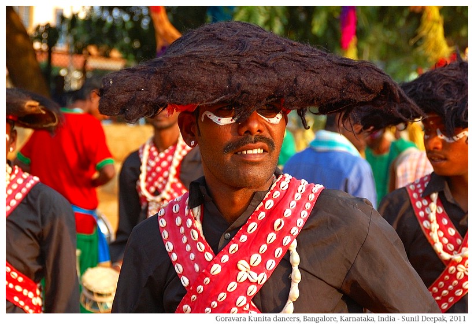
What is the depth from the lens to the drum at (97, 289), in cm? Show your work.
Edge pixels: (99, 266), (99, 313)
Real span across the view ≈ 34.1 cm
Apparent span = 313 - 266 = 47 px
Focal length ≈ 700 px
Depth = focal length * real span / apparent span = 700 * 34.1 / 47 = 507.9 cm
